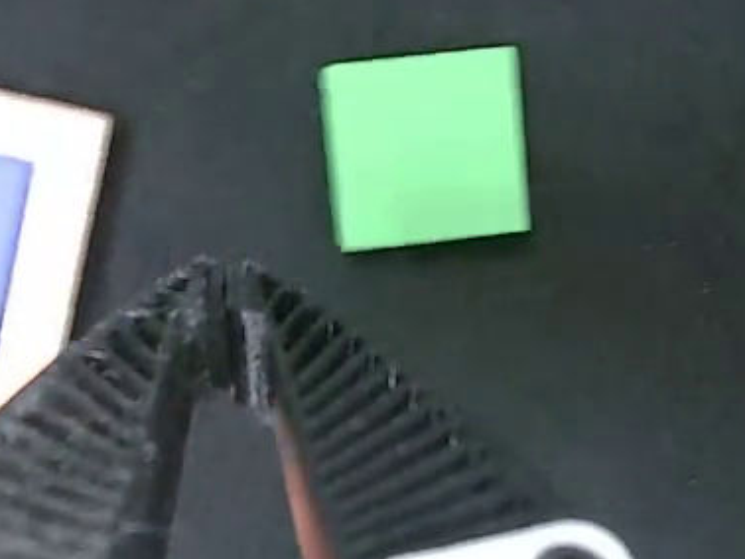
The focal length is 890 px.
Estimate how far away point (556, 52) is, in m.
0.18
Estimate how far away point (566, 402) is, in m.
0.18
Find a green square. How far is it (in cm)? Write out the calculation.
Location: (428, 146)
Edges: (416, 55), (436, 243)
Apparent span = √((436 - 416)² + (243 - 55)²) = 189 px
Physical span ≈ 3.6 cm
Distance from the camera = focal length × physical span / apparent span = 890 × 3.6 / 189 = 17.0 cm
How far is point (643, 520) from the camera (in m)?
0.18
